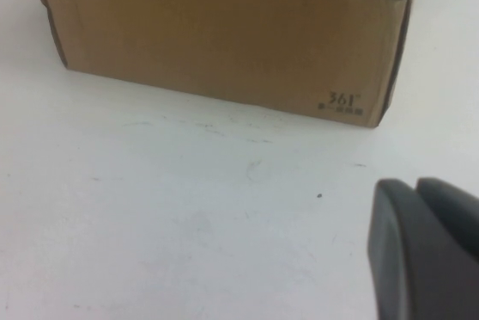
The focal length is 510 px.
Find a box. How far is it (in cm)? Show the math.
Position in the image: (309, 52)
Edge pixels: (49, 17), (409, 17)
Span in pixels = 409 - 49 = 360 px
Physical span ≈ 32.4 cm
Depth = focal length × physical span / span in pixels = 510 × 32.4 / 360 = 45.9 cm
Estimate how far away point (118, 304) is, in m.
0.34
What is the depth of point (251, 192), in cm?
40.7
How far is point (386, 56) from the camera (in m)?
0.40
